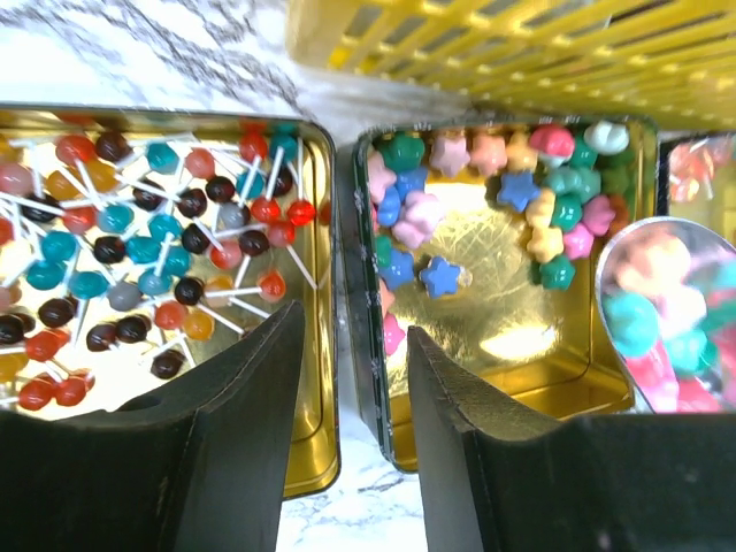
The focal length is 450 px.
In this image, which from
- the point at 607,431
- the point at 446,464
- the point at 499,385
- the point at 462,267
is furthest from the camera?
the point at 499,385

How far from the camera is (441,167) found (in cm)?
24.5

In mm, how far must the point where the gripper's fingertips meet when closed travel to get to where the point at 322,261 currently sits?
98

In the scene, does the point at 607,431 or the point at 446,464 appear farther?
the point at 446,464

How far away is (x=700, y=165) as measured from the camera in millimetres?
302

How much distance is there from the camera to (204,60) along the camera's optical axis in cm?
21.6

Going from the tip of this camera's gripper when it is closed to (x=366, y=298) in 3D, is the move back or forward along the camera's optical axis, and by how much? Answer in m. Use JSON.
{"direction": "forward", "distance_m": 0.068}

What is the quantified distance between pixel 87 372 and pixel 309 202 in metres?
0.138

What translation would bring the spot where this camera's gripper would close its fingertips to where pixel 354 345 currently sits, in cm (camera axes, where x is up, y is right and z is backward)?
(-1.8, -0.3, -11.0)

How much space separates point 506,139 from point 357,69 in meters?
0.098

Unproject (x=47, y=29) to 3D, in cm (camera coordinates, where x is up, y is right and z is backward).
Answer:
(11.1, -14.2, -19.6)

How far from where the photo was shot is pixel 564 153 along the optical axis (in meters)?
0.246

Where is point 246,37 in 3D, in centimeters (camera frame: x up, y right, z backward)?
(12.0, -6.1, -22.0)

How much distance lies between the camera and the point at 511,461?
0.046 m

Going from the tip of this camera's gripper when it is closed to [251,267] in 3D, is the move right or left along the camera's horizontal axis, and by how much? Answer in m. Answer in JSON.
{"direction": "left", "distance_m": 0.056}

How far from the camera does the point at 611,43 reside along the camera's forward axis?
0.142m

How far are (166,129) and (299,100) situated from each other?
68 mm

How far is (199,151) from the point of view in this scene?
211mm

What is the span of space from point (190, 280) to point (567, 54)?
0.187m

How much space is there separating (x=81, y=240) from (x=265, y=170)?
0.090 metres

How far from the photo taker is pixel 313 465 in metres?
0.235

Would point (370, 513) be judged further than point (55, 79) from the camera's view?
Yes

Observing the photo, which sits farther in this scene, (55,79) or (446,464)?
(55,79)

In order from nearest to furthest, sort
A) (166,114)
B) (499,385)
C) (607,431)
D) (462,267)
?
1. (607,431)
2. (166,114)
3. (462,267)
4. (499,385)

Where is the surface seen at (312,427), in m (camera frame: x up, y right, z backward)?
(-0.085, -0.034, -0.262)

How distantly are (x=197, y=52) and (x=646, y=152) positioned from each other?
241 millimetres

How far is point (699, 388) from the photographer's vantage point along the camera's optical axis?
157 mm
